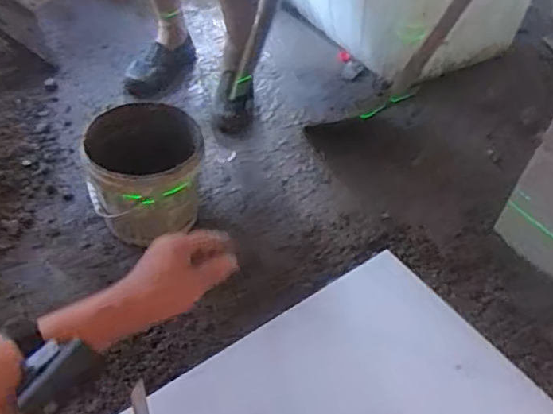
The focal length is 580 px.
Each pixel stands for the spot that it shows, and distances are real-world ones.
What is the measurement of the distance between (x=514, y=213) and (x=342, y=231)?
1.091ft

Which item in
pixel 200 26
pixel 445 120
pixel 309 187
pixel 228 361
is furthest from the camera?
pixel 200 26

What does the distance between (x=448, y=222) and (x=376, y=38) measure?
0.587 m

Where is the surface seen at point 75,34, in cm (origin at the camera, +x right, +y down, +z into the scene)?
(-51.8, -44.6, 151.0)

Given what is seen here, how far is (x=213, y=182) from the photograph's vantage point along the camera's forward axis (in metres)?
1.309

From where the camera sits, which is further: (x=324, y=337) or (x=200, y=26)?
(x=200, y=26)

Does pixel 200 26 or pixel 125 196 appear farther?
pixel 200 26

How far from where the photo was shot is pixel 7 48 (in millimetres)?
1413

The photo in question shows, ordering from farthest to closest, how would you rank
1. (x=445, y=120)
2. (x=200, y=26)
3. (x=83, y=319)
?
(x=200, y=26) → (x=445, y=120) → (x=83, y=319)

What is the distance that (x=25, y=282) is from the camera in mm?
1090

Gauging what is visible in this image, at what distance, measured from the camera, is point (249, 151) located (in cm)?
133.9

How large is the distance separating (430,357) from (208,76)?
2.944 feet

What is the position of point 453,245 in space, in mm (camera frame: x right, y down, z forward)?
(366, 81, 1208)

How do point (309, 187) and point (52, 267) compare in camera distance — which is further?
point (309, 187)

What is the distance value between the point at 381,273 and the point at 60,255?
2.019 ft

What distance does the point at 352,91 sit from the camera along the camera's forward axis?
151.6 centimetres

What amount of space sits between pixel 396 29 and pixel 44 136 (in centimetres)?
91.1

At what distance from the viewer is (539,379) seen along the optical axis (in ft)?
3.296

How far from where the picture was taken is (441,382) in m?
0.954

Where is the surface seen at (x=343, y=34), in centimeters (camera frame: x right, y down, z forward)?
(18.7, -48.2, 163.1)

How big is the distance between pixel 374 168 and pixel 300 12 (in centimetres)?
57.5

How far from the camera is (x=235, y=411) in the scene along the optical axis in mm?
908

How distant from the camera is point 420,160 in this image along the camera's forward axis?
4.487 ft
